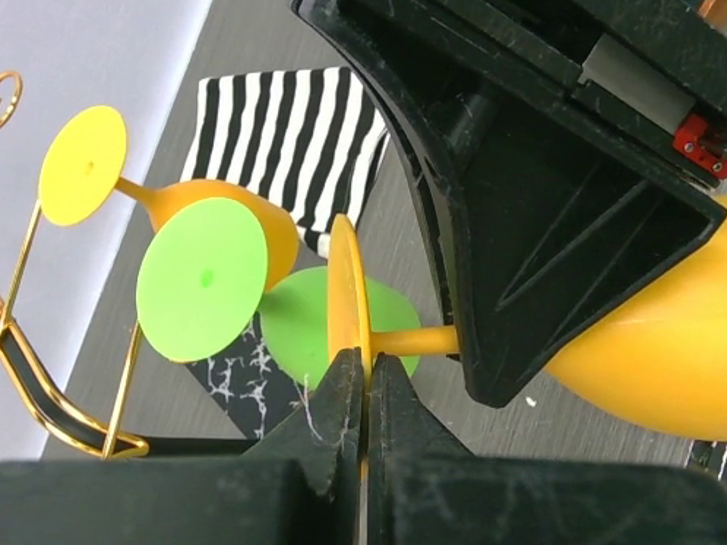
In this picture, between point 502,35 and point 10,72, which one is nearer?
point 502,35

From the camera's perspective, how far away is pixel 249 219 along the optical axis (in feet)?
0.829

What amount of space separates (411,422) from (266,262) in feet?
0.527

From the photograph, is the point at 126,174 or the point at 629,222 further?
the point at 126,174

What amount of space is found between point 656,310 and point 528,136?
0.217ft

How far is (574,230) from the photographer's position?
0.138 meters

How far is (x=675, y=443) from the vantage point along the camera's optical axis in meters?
0.392

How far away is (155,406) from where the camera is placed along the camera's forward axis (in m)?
0.663

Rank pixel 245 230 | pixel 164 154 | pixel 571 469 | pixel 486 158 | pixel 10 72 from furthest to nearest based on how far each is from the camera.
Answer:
pixel 164 154 > pixel 10 72 > pixel 245 230 > pixel 486 158 > pixel 571 469

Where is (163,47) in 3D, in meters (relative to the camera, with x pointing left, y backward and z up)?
(0.275, -0.800, 0.309)

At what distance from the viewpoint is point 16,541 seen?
1.21 inches

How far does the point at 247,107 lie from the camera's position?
70.0 centimetres

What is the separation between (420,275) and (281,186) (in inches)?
8.01

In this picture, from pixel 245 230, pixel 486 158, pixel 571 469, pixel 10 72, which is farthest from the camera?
pixel 10 72

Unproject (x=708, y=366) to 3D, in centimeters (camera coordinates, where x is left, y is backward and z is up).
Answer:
(-9.2, -14.9, -2.5)

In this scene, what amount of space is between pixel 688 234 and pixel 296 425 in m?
0.101

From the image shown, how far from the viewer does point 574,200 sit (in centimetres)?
13.4

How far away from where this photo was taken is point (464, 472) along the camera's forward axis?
0.109 feet

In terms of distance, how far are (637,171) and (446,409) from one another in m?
0.390

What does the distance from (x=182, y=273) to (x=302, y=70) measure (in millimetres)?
467

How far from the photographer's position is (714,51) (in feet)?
0.341

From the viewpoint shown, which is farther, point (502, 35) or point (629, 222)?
point (629, 222)

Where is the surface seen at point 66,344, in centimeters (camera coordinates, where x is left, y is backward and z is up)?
(40.1, -77.1, -9.7)
